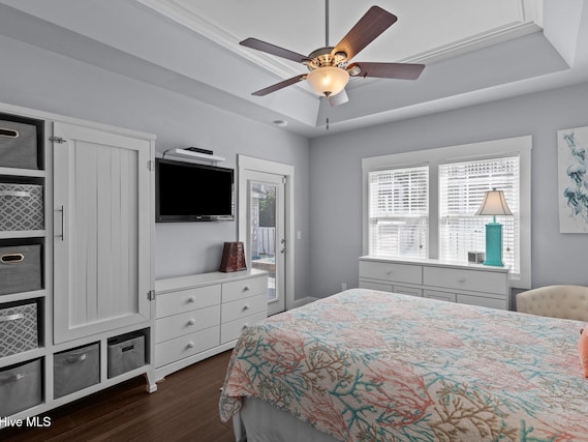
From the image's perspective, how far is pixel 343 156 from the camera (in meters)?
4.80

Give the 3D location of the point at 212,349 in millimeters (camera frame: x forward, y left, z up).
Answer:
(3192, 785, -1229)

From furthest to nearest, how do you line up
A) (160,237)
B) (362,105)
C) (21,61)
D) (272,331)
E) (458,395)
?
1. (362,105)
2. (160,237)
3. (21,61)
4. (272,331)
5. (458,395)

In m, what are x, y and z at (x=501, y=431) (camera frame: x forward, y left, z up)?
(1.15, -0.71, -0.71)

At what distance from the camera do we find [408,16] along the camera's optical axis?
2.68 metres

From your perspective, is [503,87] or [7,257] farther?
[503,87]

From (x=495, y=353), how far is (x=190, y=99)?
3.37 m

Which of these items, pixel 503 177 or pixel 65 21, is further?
pixel 503 177

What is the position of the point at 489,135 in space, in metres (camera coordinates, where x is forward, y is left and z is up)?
(3.65, -2.11, 0.93)

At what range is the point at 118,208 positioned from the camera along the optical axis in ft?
8.17

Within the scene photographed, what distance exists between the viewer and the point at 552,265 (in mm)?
3322

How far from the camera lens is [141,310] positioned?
2591 millimetres

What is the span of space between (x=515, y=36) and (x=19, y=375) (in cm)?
451

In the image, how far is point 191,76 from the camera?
297 centimetres

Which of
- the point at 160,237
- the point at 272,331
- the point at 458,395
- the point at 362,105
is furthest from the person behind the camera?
the point at 362,105

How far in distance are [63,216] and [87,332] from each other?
0.81m

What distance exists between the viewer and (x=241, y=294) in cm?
345

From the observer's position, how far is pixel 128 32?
248cm

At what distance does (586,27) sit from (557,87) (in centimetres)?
111

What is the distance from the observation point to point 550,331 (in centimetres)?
195

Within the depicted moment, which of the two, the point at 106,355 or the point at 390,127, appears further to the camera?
the point at 390,127

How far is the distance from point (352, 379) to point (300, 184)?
3.68 meters

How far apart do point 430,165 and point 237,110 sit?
2378 mm
